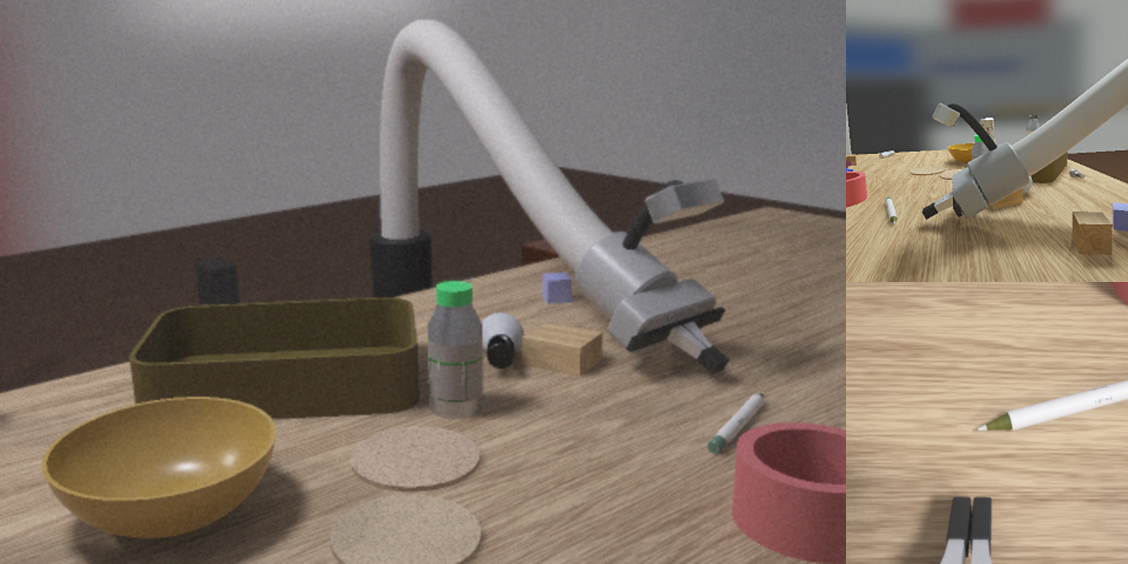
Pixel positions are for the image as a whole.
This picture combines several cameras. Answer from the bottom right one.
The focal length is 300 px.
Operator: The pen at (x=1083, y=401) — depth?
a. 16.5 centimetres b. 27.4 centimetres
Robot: a
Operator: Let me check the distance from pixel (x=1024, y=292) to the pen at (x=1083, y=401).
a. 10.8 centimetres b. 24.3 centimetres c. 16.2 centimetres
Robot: a
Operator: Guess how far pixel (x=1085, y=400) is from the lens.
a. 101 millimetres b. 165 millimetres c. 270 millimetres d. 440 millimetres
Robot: b
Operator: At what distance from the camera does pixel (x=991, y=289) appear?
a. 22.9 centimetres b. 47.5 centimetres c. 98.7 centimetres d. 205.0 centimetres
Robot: a
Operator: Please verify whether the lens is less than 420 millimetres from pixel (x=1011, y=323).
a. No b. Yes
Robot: b
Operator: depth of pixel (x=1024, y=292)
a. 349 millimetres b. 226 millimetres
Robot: b
